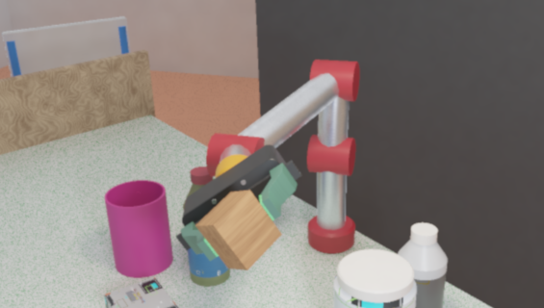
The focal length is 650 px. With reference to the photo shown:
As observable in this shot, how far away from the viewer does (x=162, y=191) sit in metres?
0.926

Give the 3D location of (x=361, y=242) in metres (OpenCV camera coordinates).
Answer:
(0.136, 0.134, 0.982)

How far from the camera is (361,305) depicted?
671 millimetres

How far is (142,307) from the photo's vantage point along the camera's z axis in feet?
2.619

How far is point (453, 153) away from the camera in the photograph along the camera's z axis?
124.4cm

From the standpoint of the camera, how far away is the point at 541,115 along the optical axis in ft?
3.518

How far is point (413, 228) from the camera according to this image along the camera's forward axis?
767 mm

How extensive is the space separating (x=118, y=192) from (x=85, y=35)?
1474 mm

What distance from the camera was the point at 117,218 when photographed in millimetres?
879

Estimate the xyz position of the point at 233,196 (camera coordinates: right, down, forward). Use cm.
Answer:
(-3.4, 3.7, 56.3)

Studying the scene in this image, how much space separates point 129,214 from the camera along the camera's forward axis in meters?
0.871

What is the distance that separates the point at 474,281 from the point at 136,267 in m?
0.715

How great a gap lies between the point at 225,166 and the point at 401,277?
21.9cm

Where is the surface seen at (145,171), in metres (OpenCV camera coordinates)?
(-0.242, 0.034, 1.236)

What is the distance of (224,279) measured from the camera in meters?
0.897

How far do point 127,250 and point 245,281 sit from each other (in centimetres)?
16.9
